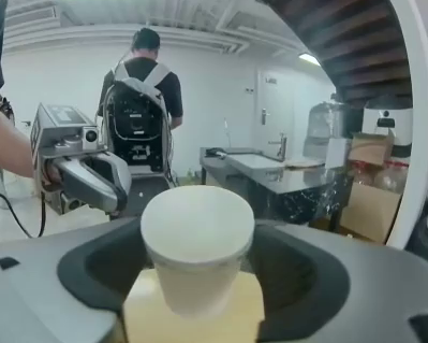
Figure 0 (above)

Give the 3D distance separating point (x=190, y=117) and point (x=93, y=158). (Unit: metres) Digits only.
2.69
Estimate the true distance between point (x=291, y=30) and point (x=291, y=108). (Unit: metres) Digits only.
1.70
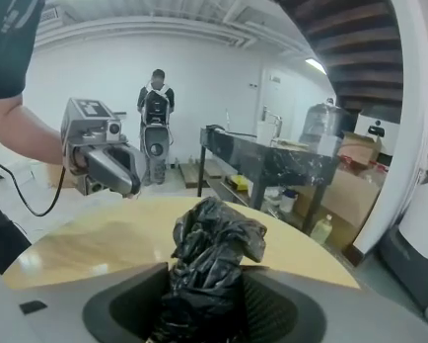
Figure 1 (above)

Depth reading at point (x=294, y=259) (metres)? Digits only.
0.21
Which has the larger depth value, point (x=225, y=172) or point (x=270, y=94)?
point (x=270, y=94)
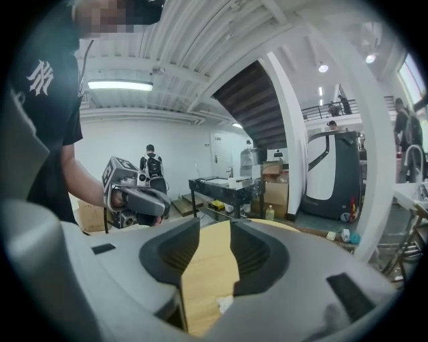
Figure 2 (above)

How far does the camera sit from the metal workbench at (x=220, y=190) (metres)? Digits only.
0.91
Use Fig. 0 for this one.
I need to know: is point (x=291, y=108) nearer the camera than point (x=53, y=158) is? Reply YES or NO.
NO.
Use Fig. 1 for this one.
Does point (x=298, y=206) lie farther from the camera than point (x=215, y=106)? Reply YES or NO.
NO.
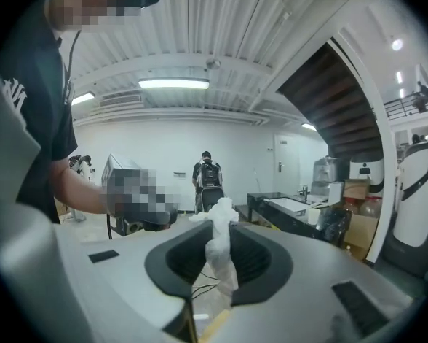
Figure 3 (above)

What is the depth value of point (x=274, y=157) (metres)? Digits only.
2.99
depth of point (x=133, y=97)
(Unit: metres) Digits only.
1.80
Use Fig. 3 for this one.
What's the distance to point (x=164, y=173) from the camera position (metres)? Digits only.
2.69
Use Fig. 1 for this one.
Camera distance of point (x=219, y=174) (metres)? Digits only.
2.22
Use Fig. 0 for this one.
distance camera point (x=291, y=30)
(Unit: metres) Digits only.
1.98
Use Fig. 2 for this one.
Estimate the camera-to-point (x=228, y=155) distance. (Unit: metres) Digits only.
4.14
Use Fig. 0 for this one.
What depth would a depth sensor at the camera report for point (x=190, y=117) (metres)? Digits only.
2.71
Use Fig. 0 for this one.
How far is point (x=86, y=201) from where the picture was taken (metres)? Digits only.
0.15
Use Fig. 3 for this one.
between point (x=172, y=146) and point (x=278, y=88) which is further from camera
point (x=172, y=146)
